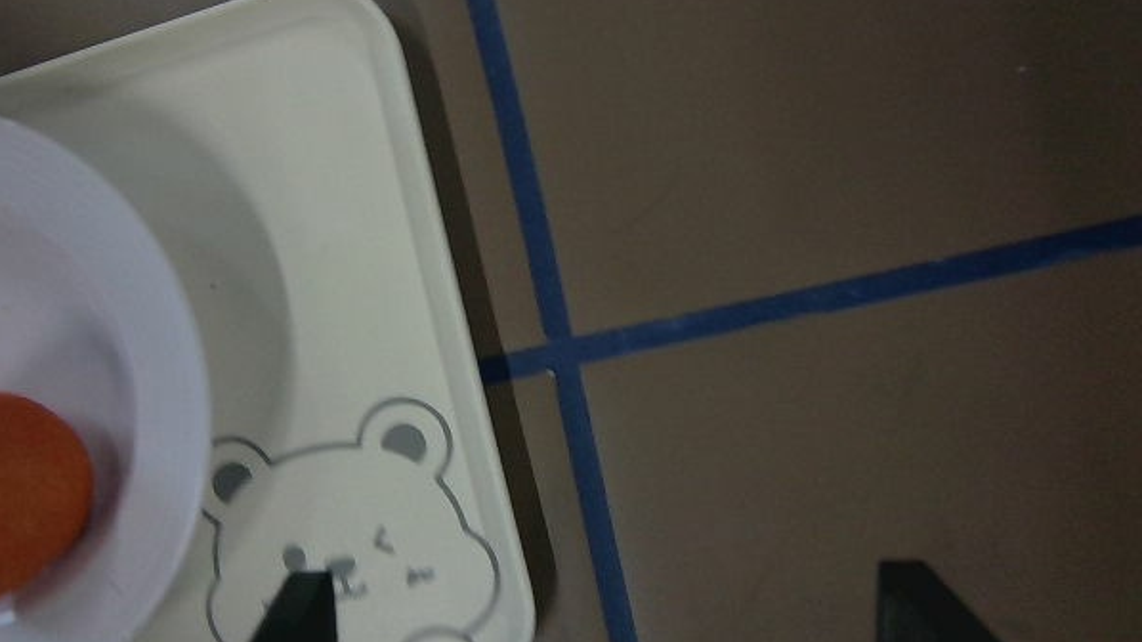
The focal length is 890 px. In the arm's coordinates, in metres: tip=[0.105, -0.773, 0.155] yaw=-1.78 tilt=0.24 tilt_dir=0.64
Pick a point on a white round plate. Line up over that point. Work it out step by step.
White round plate: pixel (54, 302)
Spot straight below the gripper: (651, 448)
Gap right in the picture ≈ -0.230 m
Gap up in the picture ≈ 0.056 m
Picture right, in the arm's axes = (cos(yaw), sin(yaw)) = (cos(-1.78), sin(-1.78)) = (-0.208, -0.978)
Picture up, in the arm's axes = (-sin(yaw), cos(yaw)) = (0.978, -0.208)
Move = gap right · picture right + gap up · picture up = -0.230 · (-0.208, -0.978) + 0.056 · (0.978, -0.208) = (0.103, 0.213) m
Target = tip + move = (0.105, -0.773) + (0.103, 0.213) = (0.208, -0.560) m
Distance to move = √(0.103² + 0.213²) = 0.237 m
Lined up before moving (within 0.02 m)? 0.237 ≥ 0.02, so no
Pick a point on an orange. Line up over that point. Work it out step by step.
Orange: pixel (6, 474)
Spot straight below the gripper: (651, 448)
Gap right in the picture ≈ -0.211 m
Gap up in the picture ≈ -0.002 m
Picture right, in the arm's axes = (cos(yaw), sin(yaw)) = (cos(-1.78), sin(-1.78)) = (-0.208, -0.978)
Picture up, in the arm's axes = (-sin(yaw), cos(yaw)) = (0.978, -0.208)
Move = gap right · picture right + gap up · picture up = -0.211 · (-0.208, -0.978) + (-0.002) · (0.978, -0.208) = (0.042, 0.207) m
Target = tip + move = (0.105, -0.773) + (0.042, 0.207) = (0.147, -0.566) m
Distance to move = √(0.042² + 0.207²) = 0.211 m
Lined up before moving (within 0.02 m)? 0.211 ≥ 0.02, so no
